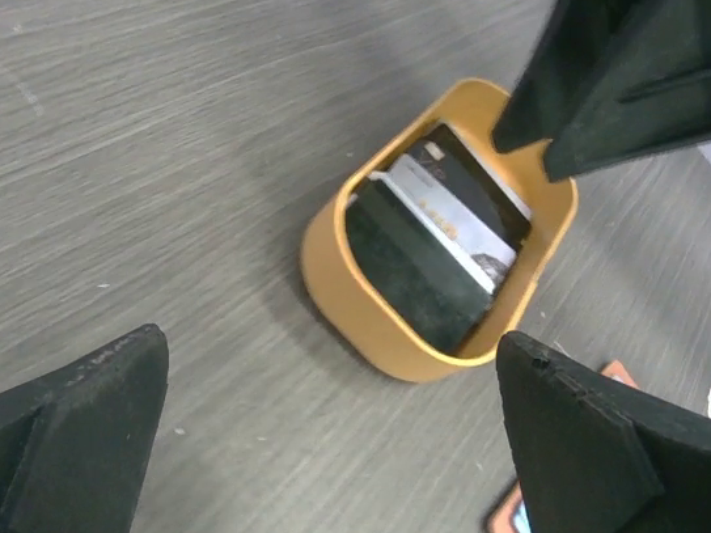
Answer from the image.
What is the depth value of pixel (89, 388)? A rough figure will do.
Answer: About 100mm.
Tell me if pixel (538, 294) is nearer to the camera than 840mm.
Answer: Yes.
camera to pixel (472, 421) distance pls
A rough figure will do.
Answer: About 285mm.
what depth is pixel (482, 164) at
A rough figure will do.
Answer: About 355mm.
Tell me how far into the scene pixel (32, 5) sits, measured from the camera. A rough figure will do.
Answer: About 248mm.
